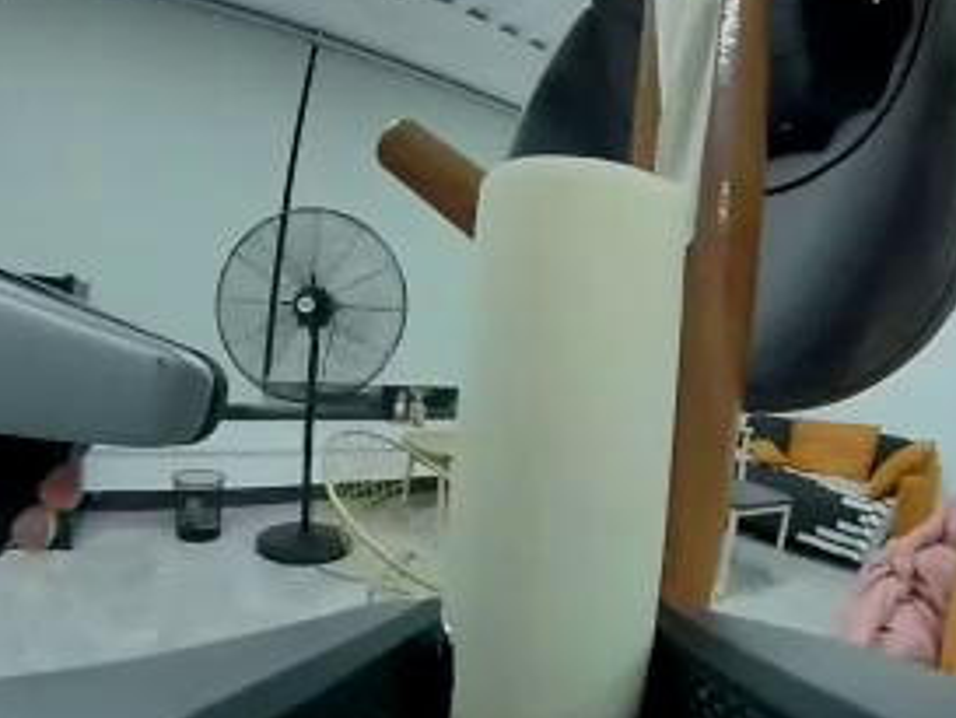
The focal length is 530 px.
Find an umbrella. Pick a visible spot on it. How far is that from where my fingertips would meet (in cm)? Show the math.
Where the fingertips would meet: at (521, 597), depth ≈ 10.7 cm
Umbrella: at (562, 467), depth ≈ 8.1 cm
Ahead = object depth - fingertip depth = 8.1 - 10.7 = -2.6 cm
Right of the fingertips ≈ 0.8 cm
Down from the fingertips ≈ -3.4 cm
Distance = √(ahead² + right² + down²) = √((-2.6)² + 0.8² + (-3.4)²) = 4.4 cm
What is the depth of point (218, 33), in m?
2.21
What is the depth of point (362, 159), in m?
2.79
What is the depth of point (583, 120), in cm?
17.1
